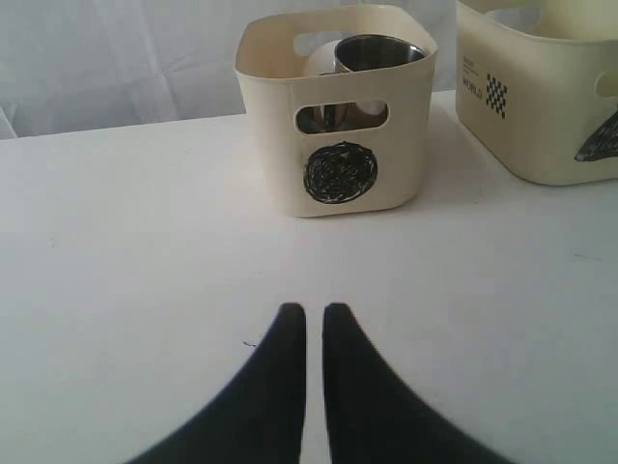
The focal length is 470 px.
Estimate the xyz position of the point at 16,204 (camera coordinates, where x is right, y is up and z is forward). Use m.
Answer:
(-0.338, 0.007, 0.559)

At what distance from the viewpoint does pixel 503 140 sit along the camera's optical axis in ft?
1.639

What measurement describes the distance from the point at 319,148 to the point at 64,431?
27.5 centimetres

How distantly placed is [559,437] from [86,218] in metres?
0.470

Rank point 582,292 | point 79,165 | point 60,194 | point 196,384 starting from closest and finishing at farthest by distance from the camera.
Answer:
point 196,384, point 582,292, point 60,194, point 79,165

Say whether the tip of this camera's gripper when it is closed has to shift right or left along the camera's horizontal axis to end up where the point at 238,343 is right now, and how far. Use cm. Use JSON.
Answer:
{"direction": "left", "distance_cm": 5.3}

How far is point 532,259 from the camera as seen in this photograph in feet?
1.305

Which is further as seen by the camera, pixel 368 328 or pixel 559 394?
pixel 368 328

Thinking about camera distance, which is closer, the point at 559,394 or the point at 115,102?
the point at 559,394

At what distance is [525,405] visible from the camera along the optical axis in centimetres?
29.7

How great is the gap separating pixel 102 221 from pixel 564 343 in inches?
17.34

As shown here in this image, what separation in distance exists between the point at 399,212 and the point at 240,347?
8.16 inches

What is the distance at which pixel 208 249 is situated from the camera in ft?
1.482

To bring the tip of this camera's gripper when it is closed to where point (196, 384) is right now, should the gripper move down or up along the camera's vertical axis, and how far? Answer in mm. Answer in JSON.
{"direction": "down", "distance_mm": 88}

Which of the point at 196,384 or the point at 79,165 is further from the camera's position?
the point at 79,165

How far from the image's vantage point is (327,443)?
0.926ft

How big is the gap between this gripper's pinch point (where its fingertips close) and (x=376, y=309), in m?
0.259

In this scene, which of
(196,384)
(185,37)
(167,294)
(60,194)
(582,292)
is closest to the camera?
(196,384)

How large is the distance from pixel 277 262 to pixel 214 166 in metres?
0.211

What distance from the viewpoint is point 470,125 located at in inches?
22.92

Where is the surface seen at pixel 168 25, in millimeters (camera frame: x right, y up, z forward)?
(-202, 270, 699)

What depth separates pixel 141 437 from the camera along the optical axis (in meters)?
0.304

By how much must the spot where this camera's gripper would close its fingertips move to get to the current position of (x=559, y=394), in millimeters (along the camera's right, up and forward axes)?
(156, -83, 181)

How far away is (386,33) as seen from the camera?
0.554m

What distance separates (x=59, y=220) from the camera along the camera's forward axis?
0.520 m

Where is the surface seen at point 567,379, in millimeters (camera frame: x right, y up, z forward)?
(167, -108, 308)

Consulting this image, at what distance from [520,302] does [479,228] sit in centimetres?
9.1
